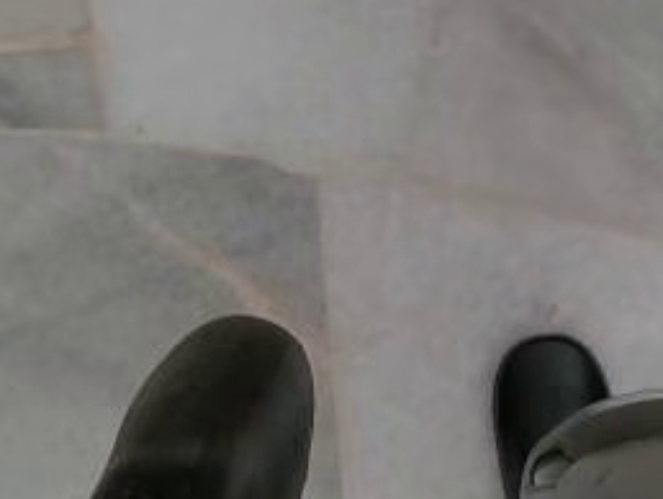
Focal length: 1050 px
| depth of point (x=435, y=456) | 61.4 cm |
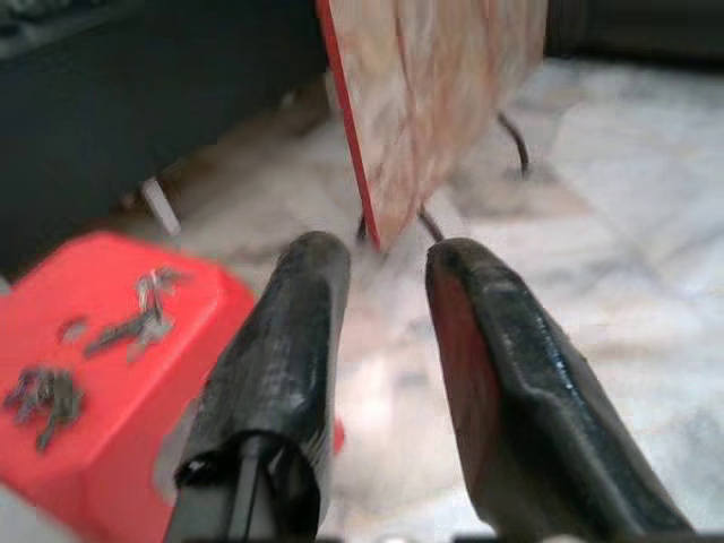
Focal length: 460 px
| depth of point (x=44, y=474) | 37.3 cm |
